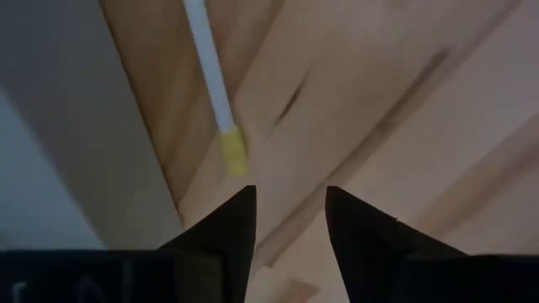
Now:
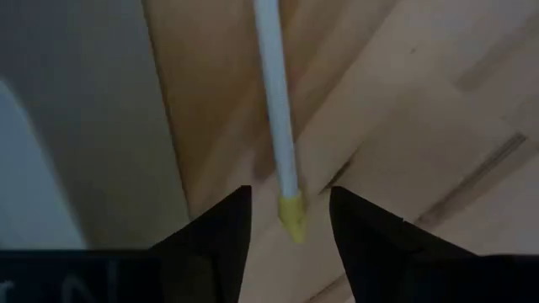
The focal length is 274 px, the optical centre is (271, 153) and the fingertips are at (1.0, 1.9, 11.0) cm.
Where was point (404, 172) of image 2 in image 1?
[348, 96]
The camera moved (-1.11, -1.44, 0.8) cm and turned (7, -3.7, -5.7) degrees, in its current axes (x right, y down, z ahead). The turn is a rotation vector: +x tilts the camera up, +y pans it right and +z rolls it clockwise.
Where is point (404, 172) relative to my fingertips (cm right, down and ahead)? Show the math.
In image 1: (348, 96)
Lens distortion: small
With the camera's turn undone = (348, 96) rotated by (-7, 3.7, 5.7) degrees = (370, 138)
Parallax in x = 370 - 404 = -34 px
Pixels from centre = 370 - 271 = 99 px
Depth = (focal length · move right - pixels from centre · move ahead) / parallax = (274 · (-1.11) - 99 · 0.8) / (-34) = (-304.14 - 79.2) / (-34) = -383.34 / (-34) = 11.3 cm
Right of the camera = (x - centre x) · depth / focal length = (404 - 271) · 11.3 / 274 = 5.5 cm
Down from the camera = (y - centre y) · depth / focal length = (172 - 153) · 11.3 / 274 = 0.8 cm
Offset = (right, down, depth) - fingertips = (5.5, 0.8, 11.3) - (1.0, 1.9, 11.0) = (4.5, -1.1, 0.3) cm
Between the fingers? maybe
